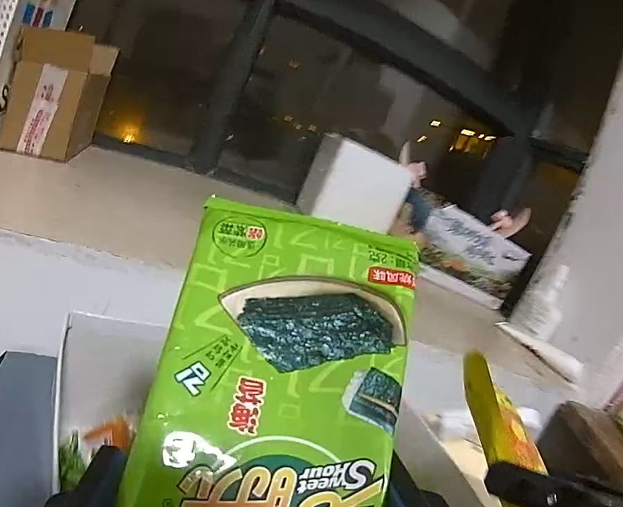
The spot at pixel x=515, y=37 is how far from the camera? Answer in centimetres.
94.9

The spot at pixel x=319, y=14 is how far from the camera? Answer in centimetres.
81.3

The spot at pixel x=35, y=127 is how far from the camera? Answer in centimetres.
55.6

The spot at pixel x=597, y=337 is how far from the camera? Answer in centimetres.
70.0

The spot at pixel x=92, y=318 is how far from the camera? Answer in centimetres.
27.8

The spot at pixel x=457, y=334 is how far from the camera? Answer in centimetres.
60.1

